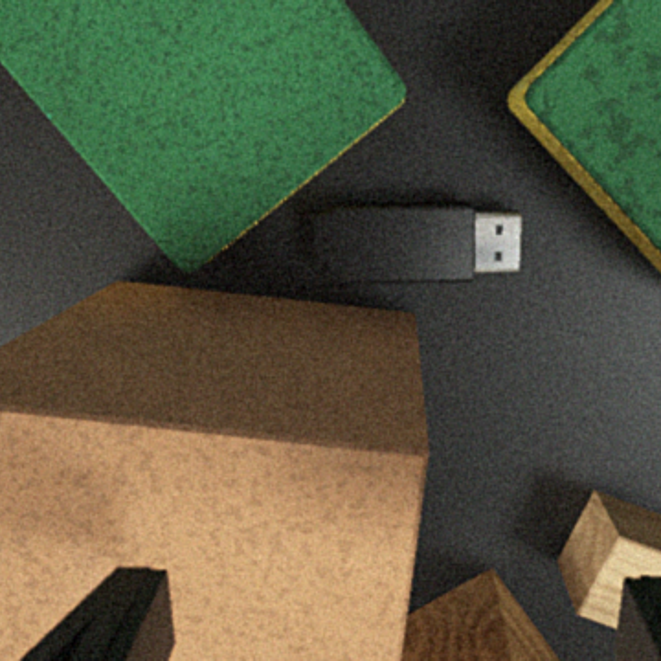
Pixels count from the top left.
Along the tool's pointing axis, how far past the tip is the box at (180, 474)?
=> 1.6 cm
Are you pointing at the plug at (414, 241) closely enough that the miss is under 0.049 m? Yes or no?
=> yes
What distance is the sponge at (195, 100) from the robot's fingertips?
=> 11.1 cm
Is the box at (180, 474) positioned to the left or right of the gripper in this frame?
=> left
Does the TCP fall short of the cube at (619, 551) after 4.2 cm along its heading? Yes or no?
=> yes
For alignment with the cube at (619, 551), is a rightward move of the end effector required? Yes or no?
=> yes
